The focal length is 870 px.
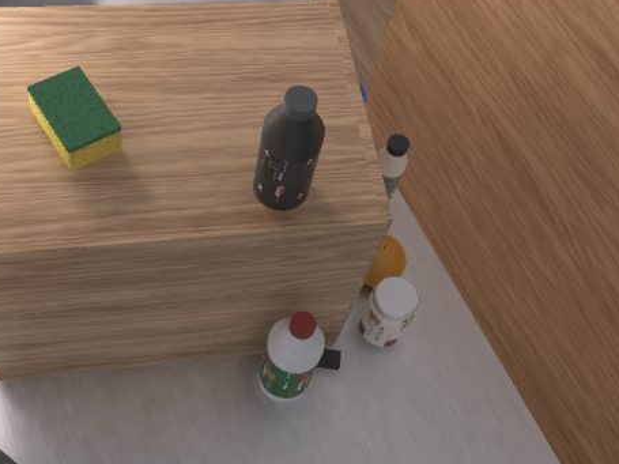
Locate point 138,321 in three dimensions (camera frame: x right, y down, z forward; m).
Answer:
(-0.198, 0.104, 1.005)

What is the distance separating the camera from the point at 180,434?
1092 mm

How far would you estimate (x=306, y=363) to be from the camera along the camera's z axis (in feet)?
3.372

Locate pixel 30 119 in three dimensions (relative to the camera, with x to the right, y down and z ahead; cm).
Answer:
(-28.8, -11.7, 89.3)

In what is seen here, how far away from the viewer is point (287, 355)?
102.1 cm

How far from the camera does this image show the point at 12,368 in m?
1.061

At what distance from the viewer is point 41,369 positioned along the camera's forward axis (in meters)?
1.080

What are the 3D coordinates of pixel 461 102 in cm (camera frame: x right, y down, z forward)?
(28.1, -23.8, 161.4)

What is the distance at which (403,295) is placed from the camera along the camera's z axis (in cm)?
112.5

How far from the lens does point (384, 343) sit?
3.862 feet

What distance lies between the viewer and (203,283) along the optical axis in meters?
0.947

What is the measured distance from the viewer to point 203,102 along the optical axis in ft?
3.073
